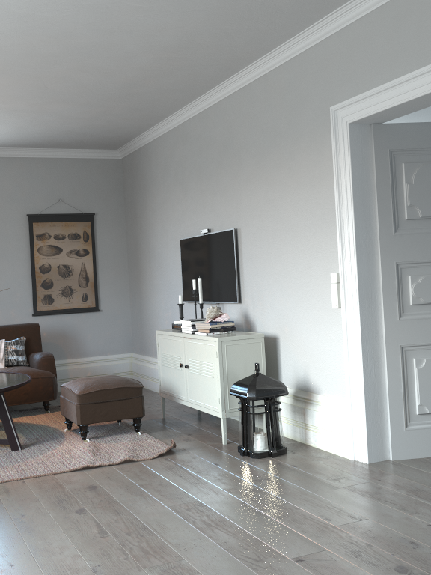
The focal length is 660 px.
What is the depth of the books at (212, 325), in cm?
507.9
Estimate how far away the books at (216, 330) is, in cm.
509.2
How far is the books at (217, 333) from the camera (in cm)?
509.3
